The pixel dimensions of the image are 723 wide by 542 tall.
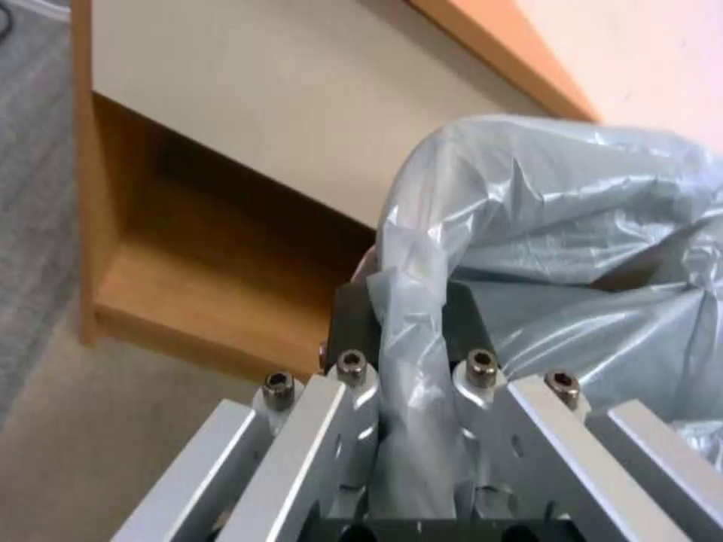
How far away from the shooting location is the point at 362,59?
0.26 meters

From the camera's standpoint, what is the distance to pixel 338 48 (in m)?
0.26

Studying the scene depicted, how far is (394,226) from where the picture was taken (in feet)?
0.36

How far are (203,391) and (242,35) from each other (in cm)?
35.0

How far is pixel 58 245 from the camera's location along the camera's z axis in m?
0.48

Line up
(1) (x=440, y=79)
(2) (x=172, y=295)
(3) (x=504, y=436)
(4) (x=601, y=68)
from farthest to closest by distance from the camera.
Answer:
(4) (x=601, y=68) > (2) (x=172, y=295) > (1) (x=440, y=79) > (3) (x=504, y=436)

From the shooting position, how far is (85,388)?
0.42 meters

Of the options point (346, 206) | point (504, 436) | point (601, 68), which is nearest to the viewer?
point (504, 436)

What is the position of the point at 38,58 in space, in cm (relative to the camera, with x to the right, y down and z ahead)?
(-55.0, -27.1, 62.2)

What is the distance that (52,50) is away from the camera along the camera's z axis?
0.65 metres

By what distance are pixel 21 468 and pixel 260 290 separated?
28.0cm

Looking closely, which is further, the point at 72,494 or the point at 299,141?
the point at 72,494

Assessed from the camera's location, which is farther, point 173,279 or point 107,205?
point 173,279

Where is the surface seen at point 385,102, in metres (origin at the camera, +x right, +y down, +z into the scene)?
(0.018, -0.097, 0.282)

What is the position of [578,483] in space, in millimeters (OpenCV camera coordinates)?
(37, 27, 62)

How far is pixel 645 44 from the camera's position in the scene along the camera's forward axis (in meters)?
0.61

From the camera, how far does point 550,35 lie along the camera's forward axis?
59.9cm

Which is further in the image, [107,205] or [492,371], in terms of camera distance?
[107,205]

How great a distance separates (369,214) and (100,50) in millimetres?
224

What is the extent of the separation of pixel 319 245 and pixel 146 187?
0.26 metres

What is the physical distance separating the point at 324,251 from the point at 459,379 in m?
0.54

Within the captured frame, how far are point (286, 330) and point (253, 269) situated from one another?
0.282 feet

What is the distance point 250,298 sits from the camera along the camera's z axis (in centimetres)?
50.6
